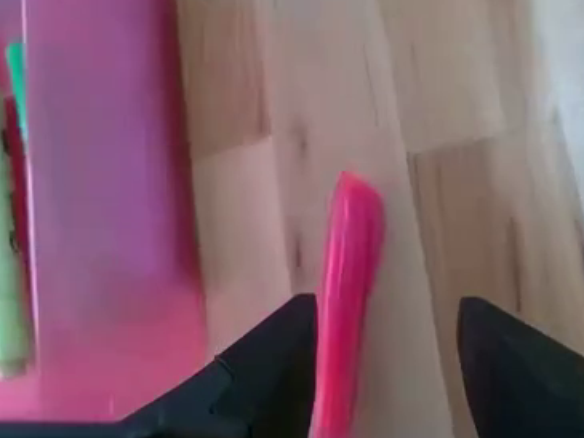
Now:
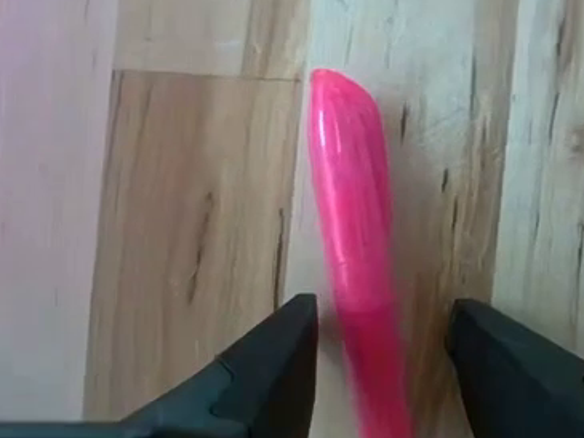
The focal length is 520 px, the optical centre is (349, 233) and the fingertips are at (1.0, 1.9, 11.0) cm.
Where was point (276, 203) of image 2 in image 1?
[570, 217]
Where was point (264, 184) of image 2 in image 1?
[554, 204]
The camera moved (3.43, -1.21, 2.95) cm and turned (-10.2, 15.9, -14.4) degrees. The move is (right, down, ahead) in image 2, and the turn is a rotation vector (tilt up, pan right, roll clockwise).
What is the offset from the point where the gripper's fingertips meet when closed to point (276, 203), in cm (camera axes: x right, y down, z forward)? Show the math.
Same point in image 1: (570, 217)
Lens distortion: small
Corrected for the turn = (570, 217) rotated by (10.2, -15.9, 14.4) degrees = (425, 163)
Parallax in x = 425 - 276 = 149 px
Pixels from centre = 425 - 349 = 76 px
Depth = (focal length × move right - pixels from centre × move ahead) / parallax = (520 × 3.43 - 76 × 2.95) / 149 = (1783.6 - 224.2) / 149 = 1559.4 / 149 = 10.5 cm
Right of the camera = (x - centre x) × depth / focal length = (276 - 349) × 10.5 / 520 = -1.5 cm
Down from the camera = (y - centre y) × depth / focal length = (203 - 233) × 10.5 / 520 = -0.6 cm
From the fingertips = (right, down, depth) - fingertips = (-1.5, -0.6, 10.5) - (1.0, 1.9, 11.0) = (-2.5, -2.5, -0.5) cm
Would closing now pinch that exact spot? no
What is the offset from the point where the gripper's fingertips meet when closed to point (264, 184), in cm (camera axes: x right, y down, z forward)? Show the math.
Same point in image 1: (554, 204)
Lens distortion: small
Corrected for the turn = (554, 204) rotated by (10.2, -15.9, 14.4) degrees = (415, 147)
Parallax in x = 415 - 264 = 151 px
Pixels from centre = 415 - 349 = 66 px
Depth = (focal length × move right - pixels from centre × move ahead) / parallax = (520 × 3.43 - 66 × 2.95) / 151 = (1783.6 - 194.7) / 151 = 1588.9 / 151 = 10.5 cm
Right of the camera = (x - centre x) × depth / focal length = (264 - 349) × 10.5 / 520 = -1.7 cm
Down from the camera = (y - centre y) × depth / focal length = (184 - 233) × 10.5 / 520 = -1.0 cm
From the fingertips = (right, down, depth) - fingertips = (-1.7, -1.0, 10.5) - (1.0, 1.9, 11.0) = (-2.7, -2.9, -0.5) cm
Would closing now pinch that exact spot? no
